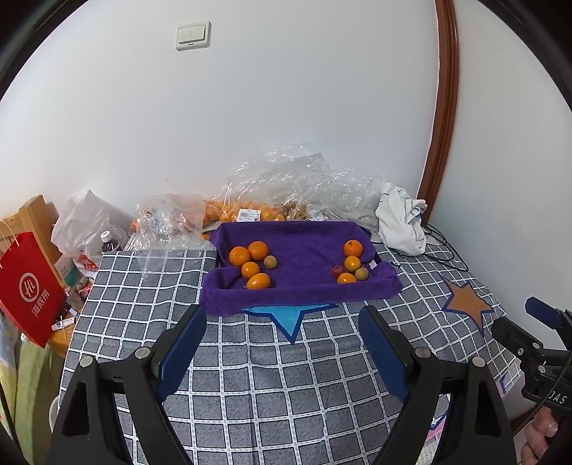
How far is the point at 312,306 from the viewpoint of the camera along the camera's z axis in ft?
1.202

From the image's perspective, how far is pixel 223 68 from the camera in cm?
40.9

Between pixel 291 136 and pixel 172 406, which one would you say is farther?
pixel 291 136

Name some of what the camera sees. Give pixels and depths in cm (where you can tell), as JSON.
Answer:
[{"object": "greenish fruit", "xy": [362, 274], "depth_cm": 40.6}, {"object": "purple towel-lined tray", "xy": [304, 290], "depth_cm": 35.0}, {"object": "small red fruit", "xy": [336, 271], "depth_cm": 41.4}, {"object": "red paper bag", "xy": [29, 290]}, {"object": "white cloth", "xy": [402, 222], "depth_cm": 48.8}]

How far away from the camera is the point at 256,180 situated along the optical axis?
0.570m

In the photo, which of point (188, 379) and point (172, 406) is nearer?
point (172, 406)

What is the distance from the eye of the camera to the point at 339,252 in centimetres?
48.4

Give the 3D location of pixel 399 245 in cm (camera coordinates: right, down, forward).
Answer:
(28.5, -0.7, 48.2)

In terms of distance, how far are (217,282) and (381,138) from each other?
635mm

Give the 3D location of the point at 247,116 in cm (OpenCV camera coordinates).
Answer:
(-9.4, -35.0, 50.2)

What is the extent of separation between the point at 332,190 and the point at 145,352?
1.960 ft

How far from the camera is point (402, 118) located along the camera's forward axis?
0.550 m

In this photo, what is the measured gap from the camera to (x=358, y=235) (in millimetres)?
508

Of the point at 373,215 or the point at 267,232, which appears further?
the point at 373,215

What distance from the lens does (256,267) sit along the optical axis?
1.292 feet

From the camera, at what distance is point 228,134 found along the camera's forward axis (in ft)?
1.710

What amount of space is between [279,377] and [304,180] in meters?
0.499

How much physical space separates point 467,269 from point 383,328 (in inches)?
25.94
